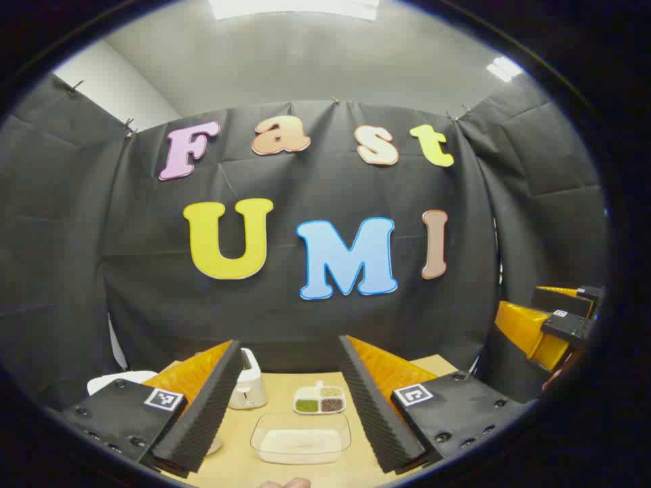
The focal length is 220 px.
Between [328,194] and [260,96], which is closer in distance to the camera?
[328,194]

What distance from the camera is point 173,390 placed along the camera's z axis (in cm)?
6.3

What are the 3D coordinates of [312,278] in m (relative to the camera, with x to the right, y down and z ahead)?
(-0.044, 0.143, 0.785)

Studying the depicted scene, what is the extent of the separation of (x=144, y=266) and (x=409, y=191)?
1.178 metres

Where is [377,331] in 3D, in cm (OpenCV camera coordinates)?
(22.6, 40.1, 80.5)

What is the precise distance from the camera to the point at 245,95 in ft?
5.312

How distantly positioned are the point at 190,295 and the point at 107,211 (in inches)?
26.26

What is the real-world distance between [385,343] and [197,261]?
0.856 metres

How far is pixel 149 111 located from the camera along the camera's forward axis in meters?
1.160

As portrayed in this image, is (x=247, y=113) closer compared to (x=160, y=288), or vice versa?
(x=160, y=288)

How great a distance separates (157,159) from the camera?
72.1 centimetres

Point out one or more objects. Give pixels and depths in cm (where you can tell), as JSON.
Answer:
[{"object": "white toaster", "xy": [248, 388], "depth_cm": 47.3}, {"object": "wooden worktop", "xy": [239, 464]}, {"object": "rice cooker", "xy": [102, 382]}]

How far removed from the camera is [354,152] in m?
0.847

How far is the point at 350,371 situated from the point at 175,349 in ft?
3.143

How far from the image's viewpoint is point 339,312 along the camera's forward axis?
2.599 feet

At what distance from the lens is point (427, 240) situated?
2.754 feet

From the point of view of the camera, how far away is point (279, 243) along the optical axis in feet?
2.564
